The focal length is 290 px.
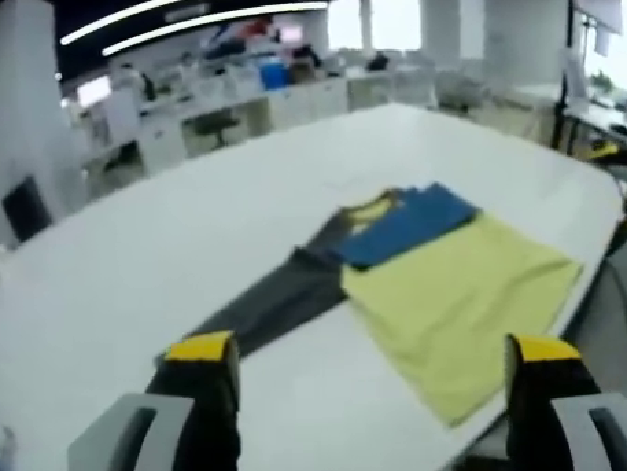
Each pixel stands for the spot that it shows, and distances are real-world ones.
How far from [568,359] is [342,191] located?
0.64 m

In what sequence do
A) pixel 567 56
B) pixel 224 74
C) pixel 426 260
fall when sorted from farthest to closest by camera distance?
pixel 224 74 > pixel 567 56 > pixel 426 260

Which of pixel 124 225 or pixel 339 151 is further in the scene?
pixel 339 151

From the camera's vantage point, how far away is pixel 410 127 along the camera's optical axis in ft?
3.38

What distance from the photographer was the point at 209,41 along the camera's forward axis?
4.96m

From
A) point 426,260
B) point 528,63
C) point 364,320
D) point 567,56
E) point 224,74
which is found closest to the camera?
point 364,320

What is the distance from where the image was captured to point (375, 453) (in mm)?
241

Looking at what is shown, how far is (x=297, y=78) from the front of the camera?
239.4cm

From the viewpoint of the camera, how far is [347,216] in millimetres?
584

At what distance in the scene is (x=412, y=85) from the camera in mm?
2435

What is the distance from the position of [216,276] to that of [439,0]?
4.76 m

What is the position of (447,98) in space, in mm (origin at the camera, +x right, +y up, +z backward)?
(1645, 1739, -3098)

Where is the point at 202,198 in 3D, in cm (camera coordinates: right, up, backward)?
(-31.4, 9.7, -77.2)

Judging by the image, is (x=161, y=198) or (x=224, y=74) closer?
(x=161, y=198)

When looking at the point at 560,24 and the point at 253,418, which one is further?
the point at 560,24

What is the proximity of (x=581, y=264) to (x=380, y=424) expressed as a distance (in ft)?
1.43

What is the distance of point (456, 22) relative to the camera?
118.35 inches

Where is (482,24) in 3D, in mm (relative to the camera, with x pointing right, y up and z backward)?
(2461, 3302, -3063)

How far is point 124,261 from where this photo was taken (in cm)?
58.7

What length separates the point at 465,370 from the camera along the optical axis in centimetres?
29.1

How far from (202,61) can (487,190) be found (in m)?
6.15

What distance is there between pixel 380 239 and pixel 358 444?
0.35m

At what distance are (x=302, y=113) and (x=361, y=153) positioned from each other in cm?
182.6
